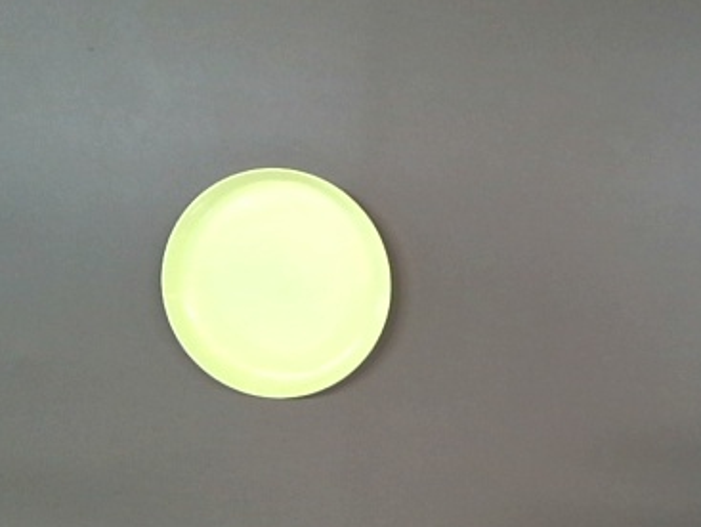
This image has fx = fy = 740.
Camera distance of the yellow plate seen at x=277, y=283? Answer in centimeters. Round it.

~62 cm

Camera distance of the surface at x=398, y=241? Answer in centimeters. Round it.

~61 cm

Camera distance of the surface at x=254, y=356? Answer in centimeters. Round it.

~63 cm

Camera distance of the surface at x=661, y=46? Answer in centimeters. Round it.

~58 cm

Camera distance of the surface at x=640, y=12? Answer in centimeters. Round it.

~58 cm

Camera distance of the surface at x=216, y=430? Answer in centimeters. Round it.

~64 cm

